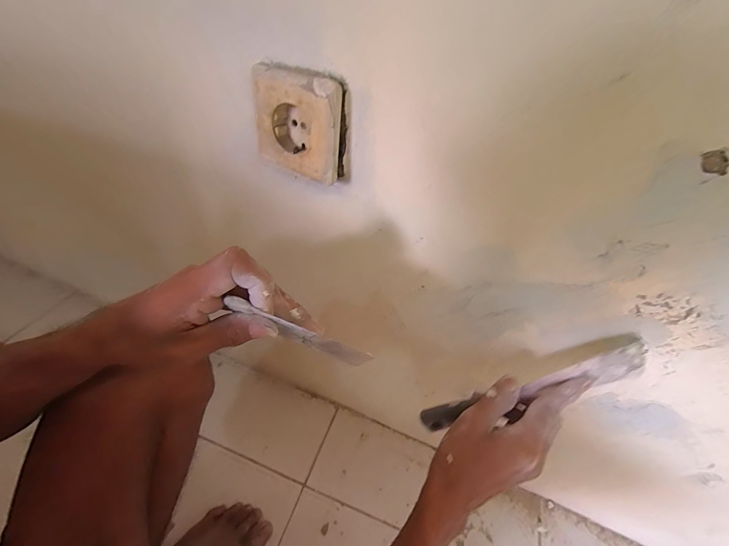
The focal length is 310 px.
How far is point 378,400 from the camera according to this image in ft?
1.92

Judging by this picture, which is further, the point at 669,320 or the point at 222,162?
the point at 222,162

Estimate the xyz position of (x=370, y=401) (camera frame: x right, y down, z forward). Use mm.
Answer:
(11, 251, 609)

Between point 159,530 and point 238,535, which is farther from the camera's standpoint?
point 238,535

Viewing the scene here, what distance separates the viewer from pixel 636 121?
18.5 cm

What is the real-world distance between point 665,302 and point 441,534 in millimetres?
257

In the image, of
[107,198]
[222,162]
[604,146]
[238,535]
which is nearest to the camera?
[604,146]

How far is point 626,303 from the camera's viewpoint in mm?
261

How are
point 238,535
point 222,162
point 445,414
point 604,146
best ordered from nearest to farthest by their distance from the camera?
point 604,146
point 445,414
point 238,535
point 222,162

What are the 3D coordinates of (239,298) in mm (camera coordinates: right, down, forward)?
(-81, 17, 202)

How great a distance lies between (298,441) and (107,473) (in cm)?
37.9

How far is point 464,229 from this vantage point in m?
0.28

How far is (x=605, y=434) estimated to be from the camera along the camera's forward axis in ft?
1.23

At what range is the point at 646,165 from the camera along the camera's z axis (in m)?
0.20

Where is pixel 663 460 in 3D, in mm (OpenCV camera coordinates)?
(347, 217, 362)

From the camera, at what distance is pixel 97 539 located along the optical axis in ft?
0.94

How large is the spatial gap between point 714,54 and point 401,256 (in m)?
0.23

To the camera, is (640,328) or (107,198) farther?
(107,198)

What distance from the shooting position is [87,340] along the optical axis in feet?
0.70

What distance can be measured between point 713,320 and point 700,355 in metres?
0.04

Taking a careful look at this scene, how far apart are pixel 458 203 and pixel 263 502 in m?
0.69

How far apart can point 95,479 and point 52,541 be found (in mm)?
67

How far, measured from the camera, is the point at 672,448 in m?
0.34
